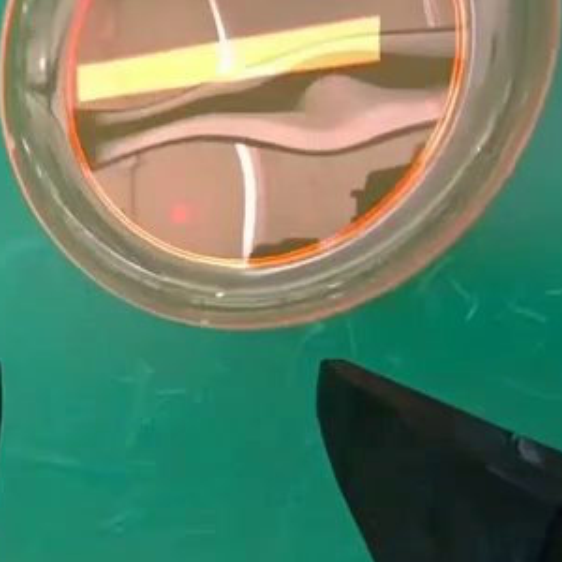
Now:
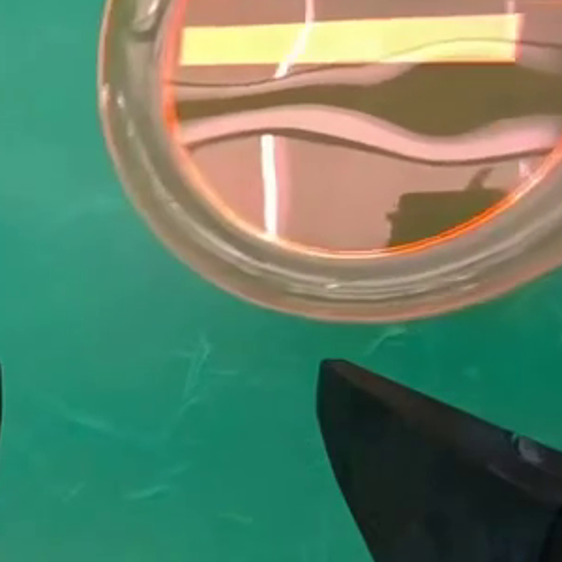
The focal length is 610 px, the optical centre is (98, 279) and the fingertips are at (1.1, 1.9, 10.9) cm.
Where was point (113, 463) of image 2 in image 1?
[77, 496]
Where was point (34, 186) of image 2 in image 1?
out of view
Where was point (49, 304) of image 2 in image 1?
out of view
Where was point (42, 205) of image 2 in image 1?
out of view
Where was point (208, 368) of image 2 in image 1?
[153, 389]
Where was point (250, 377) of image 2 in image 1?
[194, 394]
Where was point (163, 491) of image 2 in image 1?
[129, 517]
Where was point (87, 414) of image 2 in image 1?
[45, 451]
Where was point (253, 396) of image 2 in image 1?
[199, 411]
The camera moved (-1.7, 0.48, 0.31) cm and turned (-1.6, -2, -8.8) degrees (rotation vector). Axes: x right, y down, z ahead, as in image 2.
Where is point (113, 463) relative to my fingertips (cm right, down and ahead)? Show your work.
Same point in image 1: (77, 496)
Lens distortion: small
With the camera's turn undone = (77, 496) rotated by (1.6, 2, 8.8) degrees = (67, 473)
Shift in x = 67 − 113 = -46 px
Pixels from centre = 67 − 98 = -31 px
Depth = (focal length × move right − pixels from centre × move ahead) / shift = (610 × (-1.7) − (-31) × 0.31) / (-46) = (-1037 − (-9.61)) / (-46) = -1027.39 / (-46) = 22.3 cm
Right of the camera = (x − centre x) × depth / focal length = (113 − 98) × 22.3 / 610 = 0.5 cm
Down from the camera = (y − centre y) × depth / focal length = (463 − 279) × 22.3 / 610 = 6.7 cm
Offset = (right, down, depth) − fingertips = (0.5, 6.7, 22.3) − (1.1, 1.9, 10.9) = (-0.6, 4.8, 11.4) cm
Is that point where the fingertips would close? no
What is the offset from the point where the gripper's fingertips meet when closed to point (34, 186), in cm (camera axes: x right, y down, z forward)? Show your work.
Same point in image 1: out of view, so can't triangulate
Estimated depth ≈ 23.2 cm
Right of the camera = (x − centre x) × depth / focal length = (34 − 98) × 23.2 / 610 = -2.4 cm
Down from the camera = (y − centre y) × depth / focal length = (186 − 279) × 23.2 / 610 = -3.5 cm
Offset = (right, down, depth) − fingertips = (-2.4, -3.5, 23.2) − (1.1, 1.9, 10.9) = (-3.5, -5.4, 12.3) cm
Is that point where the fingertips would close? no
